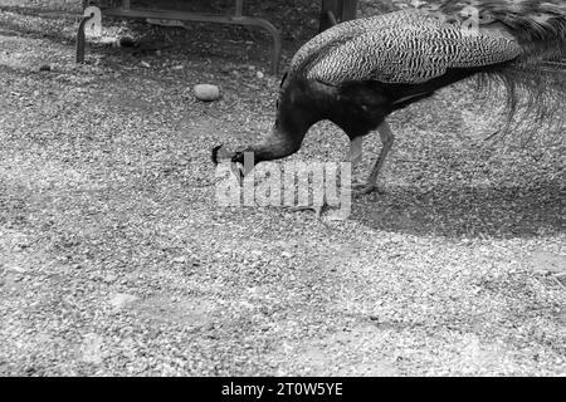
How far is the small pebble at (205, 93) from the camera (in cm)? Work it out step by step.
Opposite edges: (193, 92), (221, 92)
Real size ≈ 17.8 cm
Size in pixels = 221 - 193 = 28 px
Focal length ≈ 820 px
Distance from the camera = focal length * real size / size in pixels = 820 * 17.8 / 28 = 521.3 cm
